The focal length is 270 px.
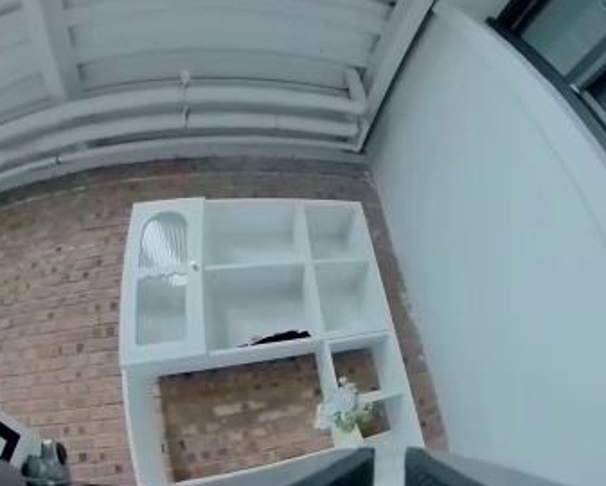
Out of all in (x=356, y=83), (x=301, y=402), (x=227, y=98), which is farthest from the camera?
(x=356, y=83)

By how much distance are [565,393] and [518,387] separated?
0.612 ft

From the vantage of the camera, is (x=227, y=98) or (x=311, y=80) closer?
(x=227, y=98)

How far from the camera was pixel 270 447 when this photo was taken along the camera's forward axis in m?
0.923

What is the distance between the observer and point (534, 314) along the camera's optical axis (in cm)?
64.0

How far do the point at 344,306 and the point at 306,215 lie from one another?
18.15 inches

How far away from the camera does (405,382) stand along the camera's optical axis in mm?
867

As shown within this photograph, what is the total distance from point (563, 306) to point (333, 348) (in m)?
0.838

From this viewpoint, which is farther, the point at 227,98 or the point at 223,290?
the point at 227,98

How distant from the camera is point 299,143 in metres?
1.683

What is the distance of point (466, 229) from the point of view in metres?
0.984

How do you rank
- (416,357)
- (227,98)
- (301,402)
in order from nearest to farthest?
(301,402)
(416,357)
(227,98)

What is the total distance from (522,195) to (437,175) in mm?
479

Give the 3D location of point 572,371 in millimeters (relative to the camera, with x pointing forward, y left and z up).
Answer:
(471, -769, -338)

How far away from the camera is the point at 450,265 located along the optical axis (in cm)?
106.5

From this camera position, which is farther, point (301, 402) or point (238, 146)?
point (238, 146)

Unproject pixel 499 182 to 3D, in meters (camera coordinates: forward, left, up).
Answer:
(0.832, -0.681, 0.257)

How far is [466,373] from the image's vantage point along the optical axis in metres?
0.904

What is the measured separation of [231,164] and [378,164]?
902mm

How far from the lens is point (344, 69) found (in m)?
1.686

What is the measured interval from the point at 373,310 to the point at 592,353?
0.840 metres

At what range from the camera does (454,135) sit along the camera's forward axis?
3.535ft

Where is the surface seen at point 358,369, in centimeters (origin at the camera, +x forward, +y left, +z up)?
(112.7, -23.7, -57.3)
